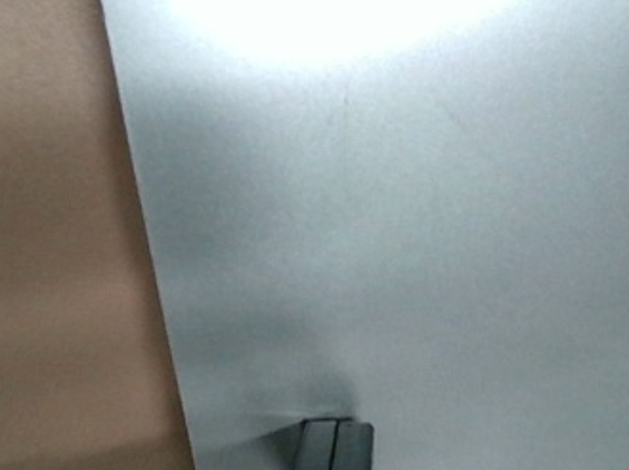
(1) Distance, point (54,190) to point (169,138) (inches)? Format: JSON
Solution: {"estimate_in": 0.9}
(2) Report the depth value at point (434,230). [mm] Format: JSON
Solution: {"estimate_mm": 161}
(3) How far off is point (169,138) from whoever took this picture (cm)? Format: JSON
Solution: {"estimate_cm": 14.2}
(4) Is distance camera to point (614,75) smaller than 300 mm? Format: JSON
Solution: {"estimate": true}
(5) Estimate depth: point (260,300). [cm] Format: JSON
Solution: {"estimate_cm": 15.5}
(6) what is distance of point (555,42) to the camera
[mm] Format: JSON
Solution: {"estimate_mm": 157}
